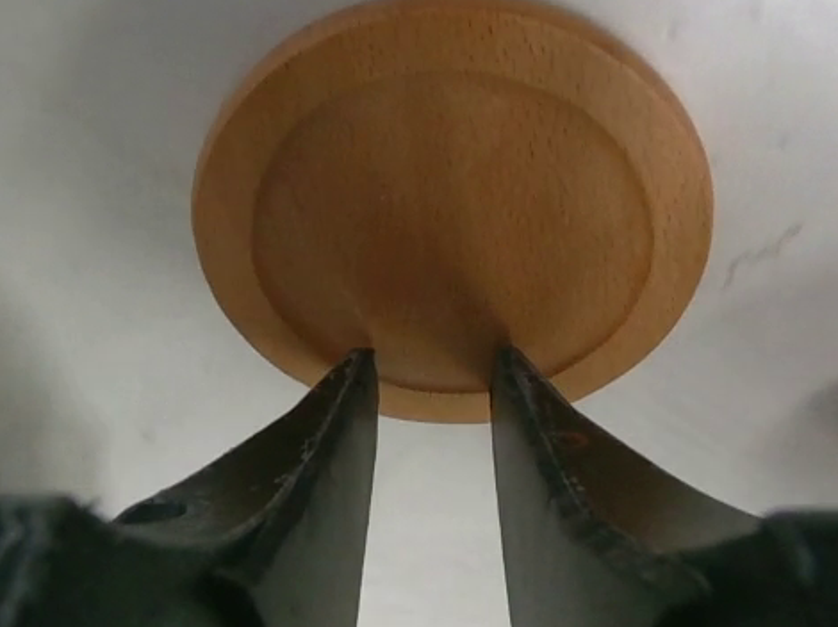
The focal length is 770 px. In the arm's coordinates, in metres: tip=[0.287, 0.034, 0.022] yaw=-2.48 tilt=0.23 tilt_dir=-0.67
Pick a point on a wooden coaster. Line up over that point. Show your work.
Wooden coaster: pixel (451, 195)
Spot straight below the gripper: (434, 354)
Error right in the picture ≈ 0.003 m
Error up in the picture ≈ 0.037 m
Picture right, in the arm's axes = (cos(yaw), sin(yaw)) = (cos(-2.48), sin(-2.48)) = (-0.789, -0.614)
Picture up, in the arm's axes = (-sin(yaw), cos(yaw)) = (0.614, -0.789)
Move = error right · picture right + error up · picture up = 0.003 · (-0.789, -0.614) + 0.037 · (0.614, -0.789) = (0.020, -0.031) m
New position = tip + move = (0.287, 0.034) + (0.020, -0.031) = (0.307, 0.003) m
Length of the move = √(0.020² + (-0.031)²) = 0.037 m
Lined up before moving (within 0.02 m)? 0.037 ≥ 0.02, so no
